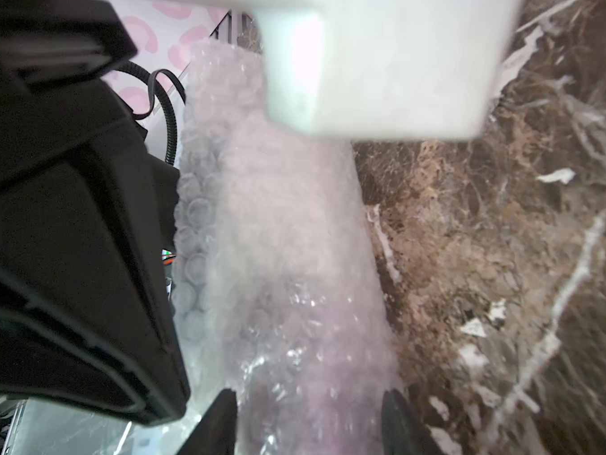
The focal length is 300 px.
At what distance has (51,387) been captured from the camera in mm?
78

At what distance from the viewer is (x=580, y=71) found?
0.118 meters

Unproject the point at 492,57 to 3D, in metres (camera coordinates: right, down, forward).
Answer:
(0.023, -0.019, 0.037)

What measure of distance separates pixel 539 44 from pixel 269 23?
0.153m

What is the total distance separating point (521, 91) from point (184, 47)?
0.478m

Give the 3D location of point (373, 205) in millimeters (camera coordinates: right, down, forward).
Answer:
(38, -11, 161)

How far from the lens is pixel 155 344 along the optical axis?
3.05 inches

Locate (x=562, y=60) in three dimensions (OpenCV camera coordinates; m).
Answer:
(0.107, -0.064, 0.124)

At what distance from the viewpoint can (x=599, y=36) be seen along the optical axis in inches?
4.63

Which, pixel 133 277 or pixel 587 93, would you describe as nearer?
pixel 133 277

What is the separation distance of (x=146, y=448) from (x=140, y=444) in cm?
1.2

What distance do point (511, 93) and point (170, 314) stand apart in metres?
0.159

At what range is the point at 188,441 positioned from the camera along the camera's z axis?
0.071 metres

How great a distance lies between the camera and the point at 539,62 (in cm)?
12.9

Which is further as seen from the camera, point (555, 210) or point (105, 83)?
point (555, 210)

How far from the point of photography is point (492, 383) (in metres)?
0.104

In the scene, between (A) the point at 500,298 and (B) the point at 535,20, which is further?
(B) the point at 535,20

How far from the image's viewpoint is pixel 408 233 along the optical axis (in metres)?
0.143

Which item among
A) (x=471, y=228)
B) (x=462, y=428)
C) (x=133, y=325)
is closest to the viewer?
(x=133, y=325)

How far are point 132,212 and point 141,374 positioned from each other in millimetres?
37

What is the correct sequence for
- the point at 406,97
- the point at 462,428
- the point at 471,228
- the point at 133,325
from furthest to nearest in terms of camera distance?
1. the point at 471,228
2. the point at 462,428
3. the point at 133,325
4. the point at 406,97

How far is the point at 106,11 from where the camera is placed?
82mm

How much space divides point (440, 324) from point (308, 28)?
118 mm
